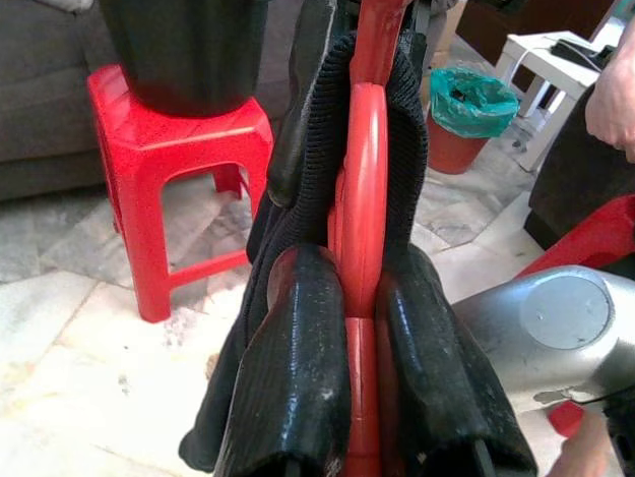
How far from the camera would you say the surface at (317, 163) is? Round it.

Looks like 9 cm.

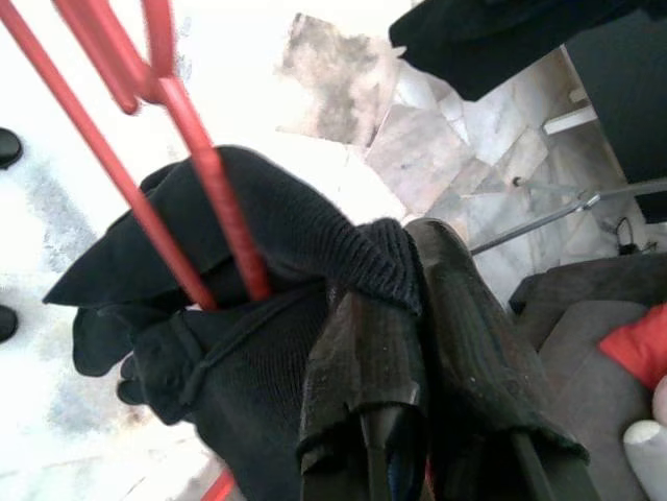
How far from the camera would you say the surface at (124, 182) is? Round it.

Looks like 16 cm.

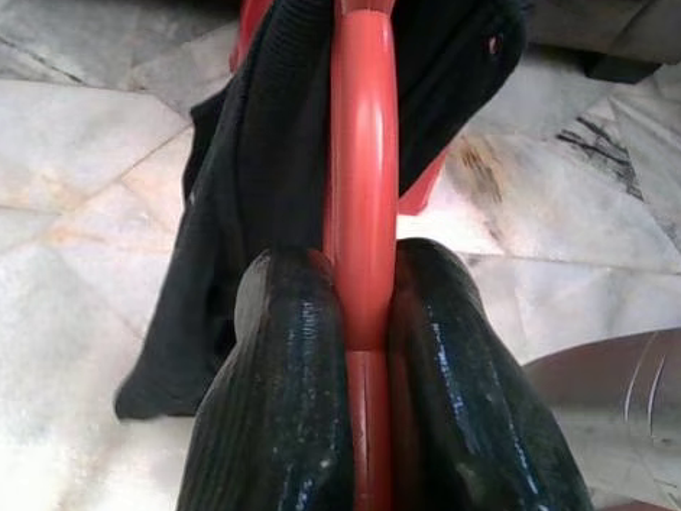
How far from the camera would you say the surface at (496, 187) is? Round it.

Looks like 103 cm.

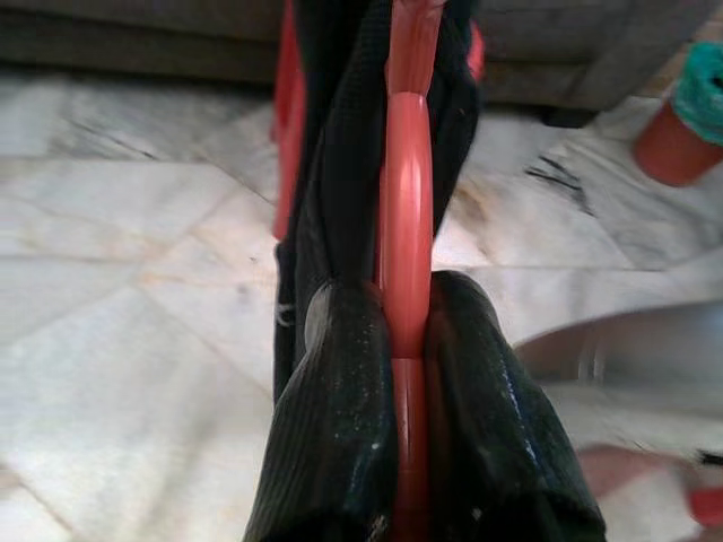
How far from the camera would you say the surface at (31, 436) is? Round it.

Looks like 66 cm.

